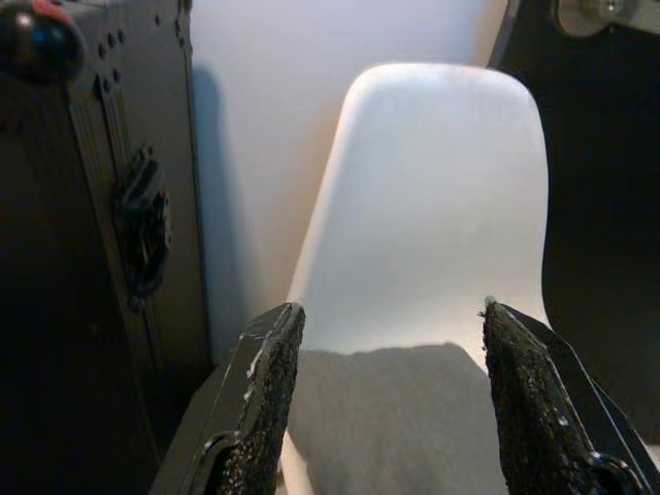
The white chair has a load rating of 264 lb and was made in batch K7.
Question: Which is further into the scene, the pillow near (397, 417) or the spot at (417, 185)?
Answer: The spot at (417, 185)

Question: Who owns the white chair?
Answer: Can't tell from the photo.

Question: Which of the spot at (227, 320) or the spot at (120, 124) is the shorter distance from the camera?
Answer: The spot at (120, 124)

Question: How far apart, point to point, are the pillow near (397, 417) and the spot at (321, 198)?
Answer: 0.226 m

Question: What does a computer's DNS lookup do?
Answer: Turns domain names into IP addresses.

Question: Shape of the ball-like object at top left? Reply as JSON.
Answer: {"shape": "round"}

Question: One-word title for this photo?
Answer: Chair

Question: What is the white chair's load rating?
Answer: The white chair's load rating is 264 lb.

